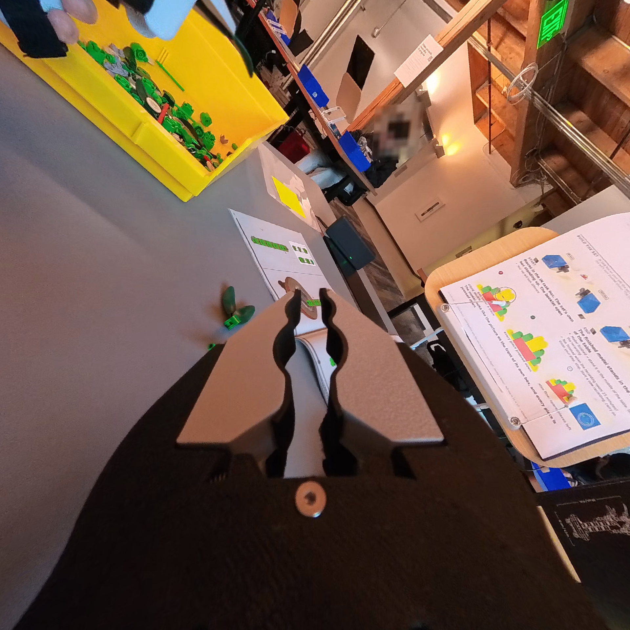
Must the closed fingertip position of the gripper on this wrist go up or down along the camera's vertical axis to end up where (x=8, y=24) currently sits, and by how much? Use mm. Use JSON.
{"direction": "up", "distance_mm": 164}

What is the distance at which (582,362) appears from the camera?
0.389 m

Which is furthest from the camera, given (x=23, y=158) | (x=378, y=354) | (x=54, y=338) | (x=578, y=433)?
(x=578, y=433)

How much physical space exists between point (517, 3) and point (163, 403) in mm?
5872

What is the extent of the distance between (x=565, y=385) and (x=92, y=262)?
1.897 ft

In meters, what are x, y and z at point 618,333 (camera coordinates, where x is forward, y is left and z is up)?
(0.385, -0.442, -0.027)

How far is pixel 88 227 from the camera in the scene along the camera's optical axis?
194 mm

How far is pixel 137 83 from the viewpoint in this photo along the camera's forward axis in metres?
0.313

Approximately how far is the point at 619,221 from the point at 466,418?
24.19 inches

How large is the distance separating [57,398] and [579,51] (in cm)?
535.2

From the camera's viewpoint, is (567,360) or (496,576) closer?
(496,576)

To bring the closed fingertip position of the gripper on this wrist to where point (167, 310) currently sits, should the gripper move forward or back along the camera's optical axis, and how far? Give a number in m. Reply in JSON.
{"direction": "forward", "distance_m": 0.056}

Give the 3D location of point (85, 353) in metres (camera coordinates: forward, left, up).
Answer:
(0.154, 0.134, -0.022)

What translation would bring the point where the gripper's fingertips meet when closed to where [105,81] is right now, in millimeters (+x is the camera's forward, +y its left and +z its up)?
(61, 168, 176)

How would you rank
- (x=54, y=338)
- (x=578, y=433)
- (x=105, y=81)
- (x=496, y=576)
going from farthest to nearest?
1. (x=578, y=433)
2. (x=105, y=81)
3. (x=54, y=338)
4. (x=496, y=576)

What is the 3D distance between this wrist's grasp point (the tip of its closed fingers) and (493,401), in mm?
395

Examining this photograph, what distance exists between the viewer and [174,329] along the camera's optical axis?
20.5 centimetres

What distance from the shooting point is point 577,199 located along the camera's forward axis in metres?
4.694

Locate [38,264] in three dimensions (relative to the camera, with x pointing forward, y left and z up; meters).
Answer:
(0.159, 0.166, 0.030)

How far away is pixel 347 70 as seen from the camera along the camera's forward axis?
2113mm

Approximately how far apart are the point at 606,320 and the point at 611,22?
4878 millimetres

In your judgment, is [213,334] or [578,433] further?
[578,433]

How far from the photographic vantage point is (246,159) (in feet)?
1.602

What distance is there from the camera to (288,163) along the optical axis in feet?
2.290

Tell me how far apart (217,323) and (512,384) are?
1.421ft

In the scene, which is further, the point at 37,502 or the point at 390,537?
the point at 37,502

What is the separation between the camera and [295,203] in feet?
1.881
